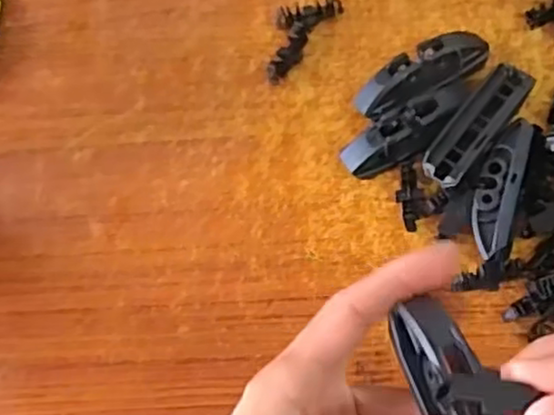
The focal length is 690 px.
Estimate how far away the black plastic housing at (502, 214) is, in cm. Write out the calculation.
Endpoints: (523, 119), (481, 284)
True size ≈ 8.0 cm
Size in pixels = √((523 - 481)² + (284 - 119)²) = 170 px
Depth = focal length × true size / size in pixels = 690 × 8.0 / 170 = 32.5 cm
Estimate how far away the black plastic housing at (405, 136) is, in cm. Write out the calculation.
Endpoints: (343, 165), (470, 90)
True size ≈ 7.3 cm
Size in pixels = √((470 - 343)² + (165 - 90)²) = 147 px
Depth = focal length × true size / size in pixels = 690 × 7.3 / 147 = 34.3 cm
